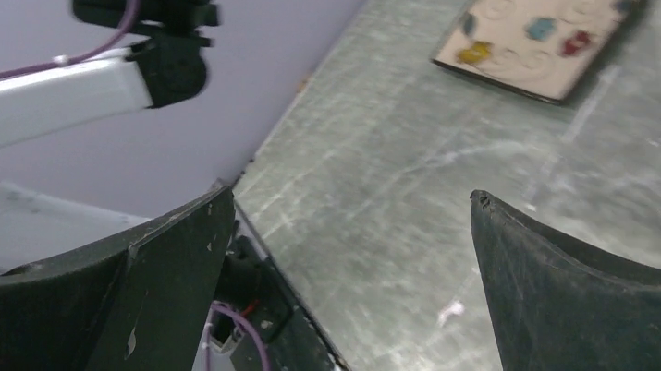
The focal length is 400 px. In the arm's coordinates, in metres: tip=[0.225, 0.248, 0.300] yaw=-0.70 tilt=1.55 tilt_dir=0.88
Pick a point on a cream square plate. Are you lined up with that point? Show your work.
Cream square plate: at (548, 20)
Where the gripper would land if lowered straight down: (569, 344)
Error right in the image ~ 0.090 m (measured parallel to the ground, though from here the point appears left of the landing spot)
Error up in the image ~ 0.350 m
Image right, in the arm's axes = (cos(yaw), sin(yaw)) = (cos(-0.70), sin(-0.70)) = (0.765, -0.644)
Image up, in the arm's axes = (-sin(yaw), cos(yaw)) = (0.644, 0.765)
Move = error right * image right + error up * image up = 0.090 * (0.765, -0.644) + 0.350 * (0.644, 0.765) = (0.294, 0.210) m
Target = tip + move = (0.225, 0.248) + (0.294, 0.210) = (0.519, 0.458) m
Length of the move = sqrt(0.294**2 + 0.210**2) = 0.361 m
Lined up (within 0.02 m)? 0.361 >= 0.02, so no
